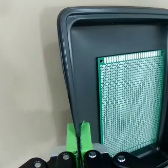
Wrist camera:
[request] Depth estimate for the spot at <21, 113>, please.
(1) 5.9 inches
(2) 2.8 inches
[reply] 1
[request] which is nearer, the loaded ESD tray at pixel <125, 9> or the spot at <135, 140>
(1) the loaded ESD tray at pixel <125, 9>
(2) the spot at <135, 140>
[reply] 1
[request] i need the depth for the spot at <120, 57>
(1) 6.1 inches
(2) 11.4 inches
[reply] 1
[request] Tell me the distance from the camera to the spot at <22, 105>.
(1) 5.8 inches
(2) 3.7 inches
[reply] 1
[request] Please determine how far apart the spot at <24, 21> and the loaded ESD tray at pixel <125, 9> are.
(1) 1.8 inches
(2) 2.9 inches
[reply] 2
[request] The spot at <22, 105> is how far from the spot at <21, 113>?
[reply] 0.3 inches
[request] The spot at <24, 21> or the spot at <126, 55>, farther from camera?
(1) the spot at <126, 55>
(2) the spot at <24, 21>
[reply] 1
